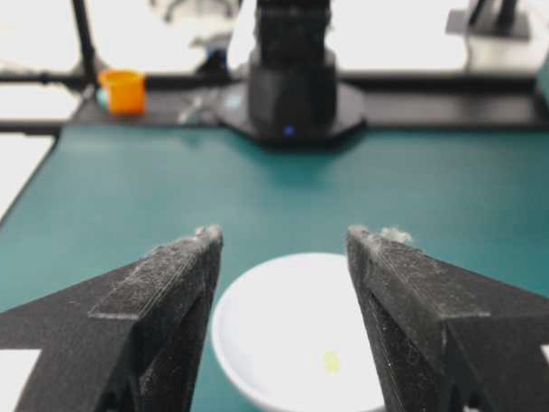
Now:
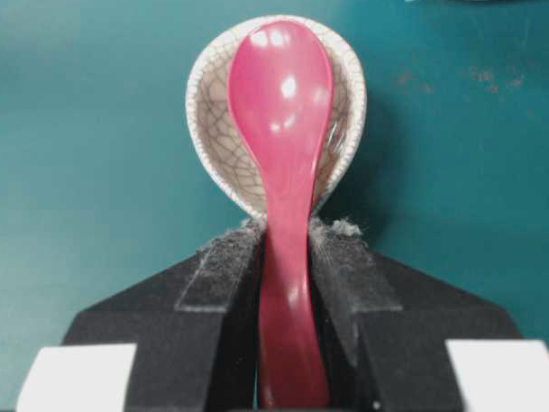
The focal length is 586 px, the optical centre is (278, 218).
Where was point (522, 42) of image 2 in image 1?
out of view
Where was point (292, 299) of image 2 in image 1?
out of view
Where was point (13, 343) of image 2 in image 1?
out of view
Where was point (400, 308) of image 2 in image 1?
on the gripper
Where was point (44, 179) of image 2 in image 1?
out of view
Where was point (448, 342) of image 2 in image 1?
on the gripper
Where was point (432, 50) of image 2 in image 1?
out of view
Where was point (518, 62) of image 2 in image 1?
out of view
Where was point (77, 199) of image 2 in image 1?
out of view
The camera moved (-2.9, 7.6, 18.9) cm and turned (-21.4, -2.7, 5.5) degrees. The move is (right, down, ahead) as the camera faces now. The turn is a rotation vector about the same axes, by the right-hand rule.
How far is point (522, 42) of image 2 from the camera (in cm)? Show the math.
In image 1: out of view, so can't triangulate
Depth ~ 22.9 cm
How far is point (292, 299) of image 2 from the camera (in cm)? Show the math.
In image 1: out of view, so can't triangulate
Depth ~ 15.0 cm
